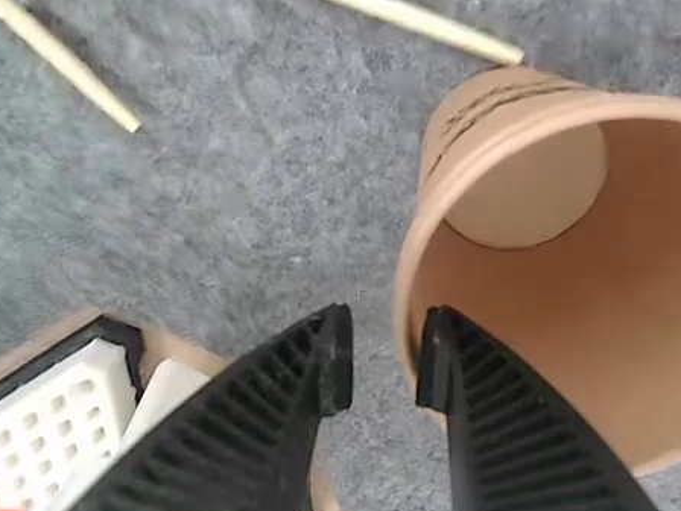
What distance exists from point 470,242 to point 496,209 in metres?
0.013

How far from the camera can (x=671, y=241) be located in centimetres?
15.4

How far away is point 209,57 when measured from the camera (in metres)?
0.192

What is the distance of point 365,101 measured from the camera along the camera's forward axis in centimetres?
19.5

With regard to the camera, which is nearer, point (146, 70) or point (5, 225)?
point (146, 70)

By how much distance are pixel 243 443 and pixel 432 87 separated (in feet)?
0.418

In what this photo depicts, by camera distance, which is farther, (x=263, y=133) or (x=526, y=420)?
(x=263, y=133)

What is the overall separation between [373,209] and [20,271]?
0.109 metres

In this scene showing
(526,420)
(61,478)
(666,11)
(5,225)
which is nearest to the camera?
(526,420)

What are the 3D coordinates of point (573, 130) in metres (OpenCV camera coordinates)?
(0.066, -0.035, 0.187)

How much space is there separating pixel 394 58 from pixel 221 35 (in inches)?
1.89

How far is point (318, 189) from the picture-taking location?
0.206m

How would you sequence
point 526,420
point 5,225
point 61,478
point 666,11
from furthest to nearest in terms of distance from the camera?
point 61,478 → point 5,225 → point 666,11 → point 526,420

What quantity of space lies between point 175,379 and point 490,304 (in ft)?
0.300

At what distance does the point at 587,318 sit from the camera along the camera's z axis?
167 mm

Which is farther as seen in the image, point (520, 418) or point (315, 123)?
point (315, 123)

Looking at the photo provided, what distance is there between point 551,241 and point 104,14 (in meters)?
0.140

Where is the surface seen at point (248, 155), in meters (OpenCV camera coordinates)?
(-0.027, -0.029, 0.203)

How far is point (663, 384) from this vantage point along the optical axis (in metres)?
0.141

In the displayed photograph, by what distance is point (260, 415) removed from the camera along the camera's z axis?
0.103 m

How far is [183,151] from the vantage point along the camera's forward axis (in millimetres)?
203

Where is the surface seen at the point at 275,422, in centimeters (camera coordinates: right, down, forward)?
(-0.9, 2.4, 10.1)

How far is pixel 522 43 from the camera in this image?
187 mm
